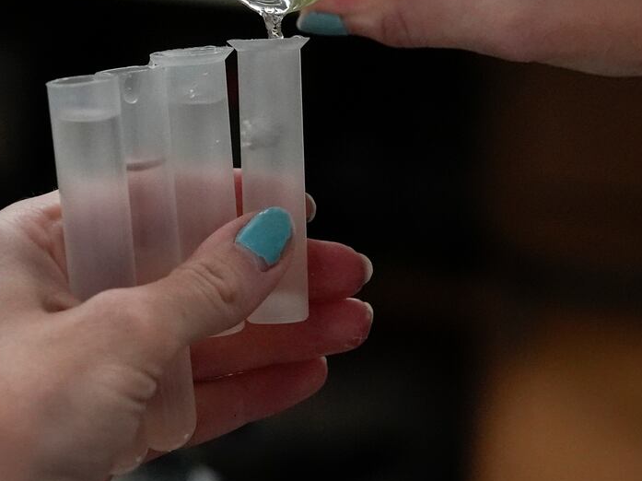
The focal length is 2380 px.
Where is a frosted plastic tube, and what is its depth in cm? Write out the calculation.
Pixel: (155, 235)
Opposite edges: (140, 67), (173, 448)
Size in pixels = √((173 - 140)² + (448 - 67)²) = 382 px
Physical size ≈ 9.6 cm
Distance from the camera = focal length · physical size / size in pixels = 2380 · 9.6 / 382 = 59.8 cm
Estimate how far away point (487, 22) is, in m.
0.649
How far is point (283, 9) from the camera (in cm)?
64.6
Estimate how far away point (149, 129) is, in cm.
59.7
